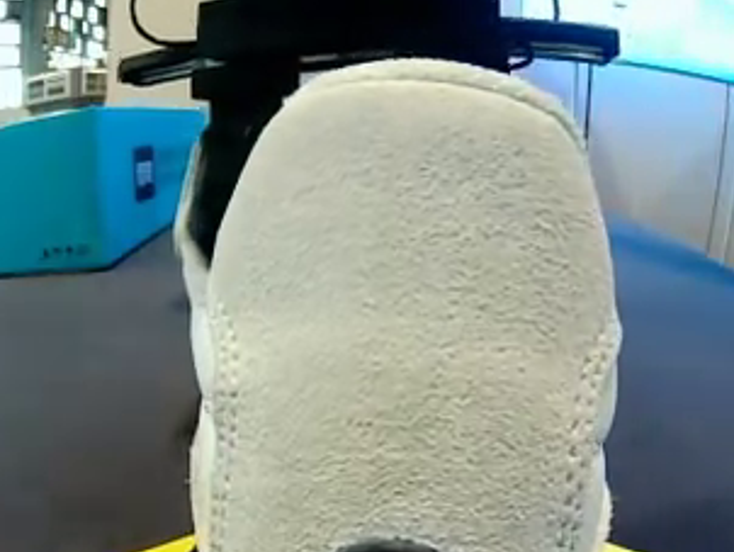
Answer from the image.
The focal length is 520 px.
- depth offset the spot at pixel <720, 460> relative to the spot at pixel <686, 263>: -31.2 cm.
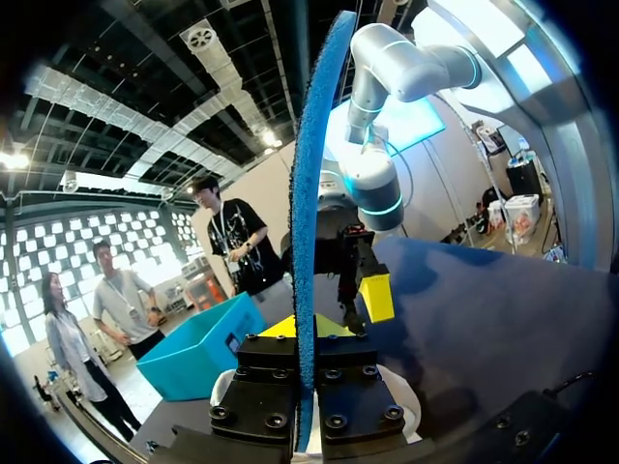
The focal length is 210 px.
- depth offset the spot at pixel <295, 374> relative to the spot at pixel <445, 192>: -195.5 cm.
